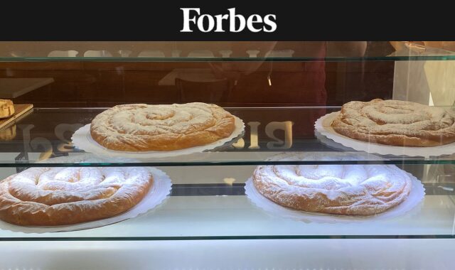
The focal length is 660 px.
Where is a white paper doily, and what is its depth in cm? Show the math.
Pixel: (337, 218)
Endpoints: (256, 205), (419, 207)
Size in pixels = √((419 − 256)² + (207 − 205)²) = 163 px
True size ≈ 28.6 cm
Distance = focal length × true size ÷ size in pixels = 660 × 28.6 ÷ 163 = 115.8 cm
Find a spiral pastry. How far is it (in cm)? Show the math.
Pixel: (332, 185)
Endpoints: (252, 178), (410, 190)
Size in pixels = √((410 − 252)² + (190 − 178)²) = 158 px
True size ≈ 27.9 cm
Distance = focal length × true size ÷ size in pixels = 660 × 27.9 ÷ 158 = 116.5 cm
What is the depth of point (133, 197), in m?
1.14
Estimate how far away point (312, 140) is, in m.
1.12
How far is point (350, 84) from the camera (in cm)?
130.9
